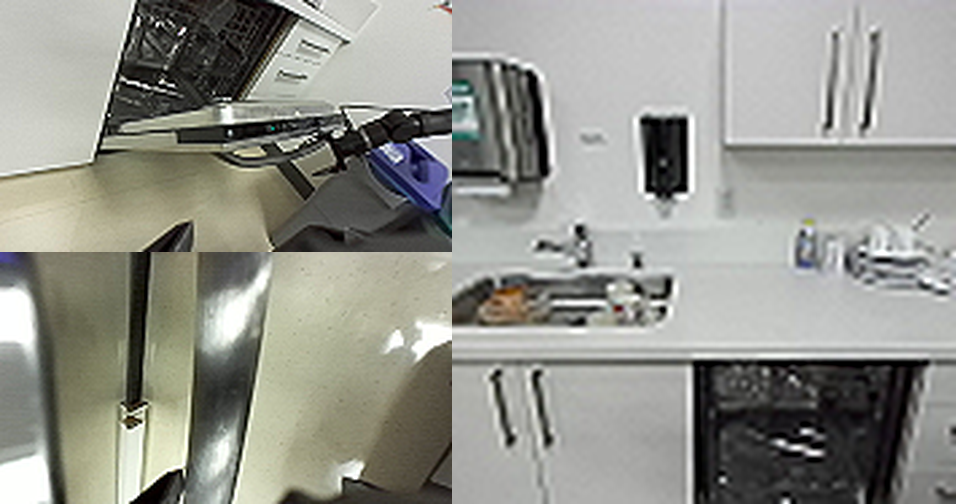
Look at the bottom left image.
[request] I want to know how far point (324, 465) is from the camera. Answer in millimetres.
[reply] I'd say 639 mm.
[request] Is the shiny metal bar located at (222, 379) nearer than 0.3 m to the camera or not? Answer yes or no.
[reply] yes
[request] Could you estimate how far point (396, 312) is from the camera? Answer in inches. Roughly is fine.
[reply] About 21 in.
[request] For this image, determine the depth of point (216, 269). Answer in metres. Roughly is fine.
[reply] The depth is 0.23 m.
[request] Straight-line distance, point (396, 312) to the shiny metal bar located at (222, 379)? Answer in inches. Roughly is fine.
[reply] Around 19 in, point to point.
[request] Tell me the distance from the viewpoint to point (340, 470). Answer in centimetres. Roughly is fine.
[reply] It's 62 cm away.
